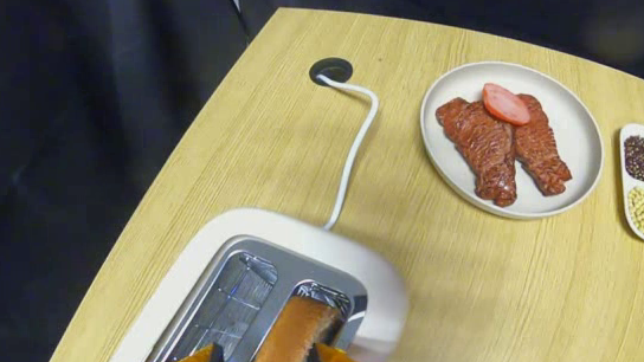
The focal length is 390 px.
Between point (378, 271) and point (142, 139), what's the distance (cm)? Reply in plain English. The vector from point (378, 271) to point (142, 139) has a length of 79.0 cm.
Can you measure point (50, 118) to point (43, 92) (cm)? Reply in plain English. The estimated distance from point (43, 92) to point (50, 118) is 6.1 cm.
What's the distance from my viewpoint to point (264, 129) (cm)? Reply in plain English. Seen from the camera, point (264, 129) lies at a depth of 45.2 cm.
Which of these two is further from the camera: point (456, 276), point (142, 139)? Reply in plain English. Comparing point (142, 139) and point (456, 276), the more distant object is point (142, 139).
Please tell me the depth of point (43, 92) as seen from the camera. In cm, please. Reply in plain English. The camera sees point (43, 92) at a depth of 56.4 cm.
